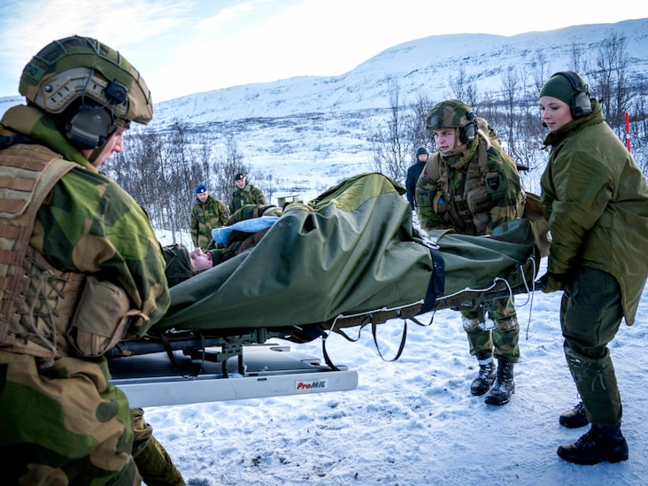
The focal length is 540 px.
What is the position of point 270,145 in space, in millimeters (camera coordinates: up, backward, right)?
(9424, -52111, -5172)

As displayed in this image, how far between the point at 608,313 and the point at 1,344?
10.5 ft

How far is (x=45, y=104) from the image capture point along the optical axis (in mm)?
1991

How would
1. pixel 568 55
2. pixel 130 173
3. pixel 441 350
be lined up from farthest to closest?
1. pixel 568 55
2. pixel 130 173
3. pixel 441 350

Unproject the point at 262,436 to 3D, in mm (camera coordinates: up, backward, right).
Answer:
(-1494, -4158, -473)

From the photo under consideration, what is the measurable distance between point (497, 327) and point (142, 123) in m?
3.46

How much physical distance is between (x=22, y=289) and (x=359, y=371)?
3.88m

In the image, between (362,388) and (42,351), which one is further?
(362,388)

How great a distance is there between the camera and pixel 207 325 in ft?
8.57

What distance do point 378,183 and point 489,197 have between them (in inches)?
55.1

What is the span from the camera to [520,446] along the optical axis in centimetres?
372

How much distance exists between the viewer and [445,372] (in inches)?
198

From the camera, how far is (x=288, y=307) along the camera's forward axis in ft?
8.72

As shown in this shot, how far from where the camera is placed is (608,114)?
2196 centimetres

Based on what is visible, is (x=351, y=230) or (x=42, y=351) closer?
(x=42, y=351)

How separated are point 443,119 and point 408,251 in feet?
5.43

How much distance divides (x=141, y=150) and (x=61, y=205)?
30.8 metres

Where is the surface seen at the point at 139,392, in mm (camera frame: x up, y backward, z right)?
(-686, -2484, -846)

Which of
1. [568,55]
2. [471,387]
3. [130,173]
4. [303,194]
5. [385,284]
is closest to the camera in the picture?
[385,284]

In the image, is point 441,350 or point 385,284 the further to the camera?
point 441,350

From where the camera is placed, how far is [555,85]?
335 cm

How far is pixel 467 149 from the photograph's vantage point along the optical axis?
174 inches

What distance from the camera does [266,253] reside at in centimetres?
271
